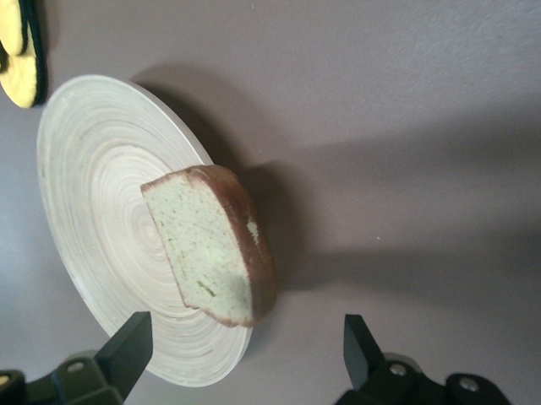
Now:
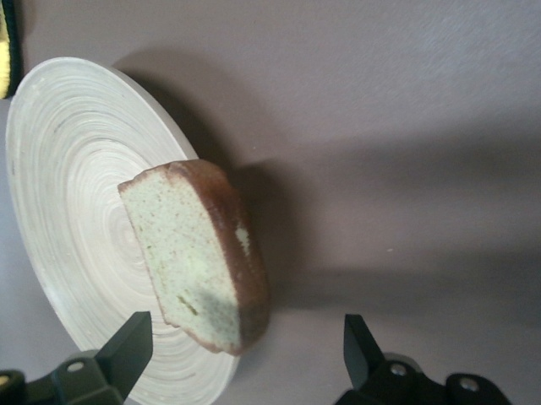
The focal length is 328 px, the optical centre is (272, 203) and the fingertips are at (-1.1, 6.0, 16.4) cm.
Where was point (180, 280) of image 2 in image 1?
[199, 267]
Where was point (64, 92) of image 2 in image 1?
[91, 104]
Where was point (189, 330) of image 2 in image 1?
[208, 310]
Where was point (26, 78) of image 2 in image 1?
[57, 92]
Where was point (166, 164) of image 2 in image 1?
[186, 169]
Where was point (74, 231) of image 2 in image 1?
[99, 227]
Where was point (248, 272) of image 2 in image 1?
[257, 257]
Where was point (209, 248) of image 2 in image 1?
[225, 239]
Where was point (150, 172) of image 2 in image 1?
[173, 176]
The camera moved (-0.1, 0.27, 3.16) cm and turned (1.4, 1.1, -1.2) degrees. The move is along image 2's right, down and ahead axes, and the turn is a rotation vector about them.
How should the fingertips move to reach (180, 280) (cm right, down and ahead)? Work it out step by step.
Same point in image 1: (199, 267)
Lens distortion: small
Corrected for the turn = (199, 267) rotated by (-1.4, -1.1, 1.2) degrees = (191, 274)
Parallax in x = 191 - 180 = 11 px
Pixels from centre = 191 - 272 = -81 px
Depth = (focal length * move right - pixels from centre * move ahead) / parallax = (328 * (-0.1) - (-81) * 3.16) / 11 = (-32.8 - (-255.96)) / 11 = 223.16 / 11 = 20.3 cm
Right of the camera = (x - centre x) * depth / focal length = (180 - 272) * 20.3 / 328 = -5.7 cm
Down from the camera = (y - centre y) * depth / focal length = (280 - 203) * 20.3 / 328 = 4.8 cm
From the fingertips = (right, down, depth) - fingertips = (-5.7, 4.8, 20.3) - (-1.1, 6.0, 16.4) = (-4.6, -1.2, 3.9) cm
If I closed now, would that point be between the fingertips? no
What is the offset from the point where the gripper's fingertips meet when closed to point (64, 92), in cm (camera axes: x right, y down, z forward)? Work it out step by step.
Same point in image 1: (91, 104)
Lens distortion: small
Corrected for the turn = (91, 104) rotated by (-1.4, -1.1, 1.2) degrees = (86, 108)
Parallax in x = 86 - 64 = 22 px
Pixels from centre = 86 - 272 = -186 px
Depth = (focal length * move right - pixels from centre * move ahead) / parallax = (328 * (-0.1) - (-186) * 3.16) / 22 = (-32.8 - (-587.76)) / 22 = 554.96 / 22 = 25.2 cm
Right of the camera ~ -16.2 cm
Down from the camera ~ -8.7 cm
From the fingertips = (right, down, depth) - fingertips = (-16.2, -8.7, 25.2) - (-1.1, 6.0, 16.4) = (-15.1, -14.7, 8.8) cm
If I closed now, would that point be between the fingertips? no
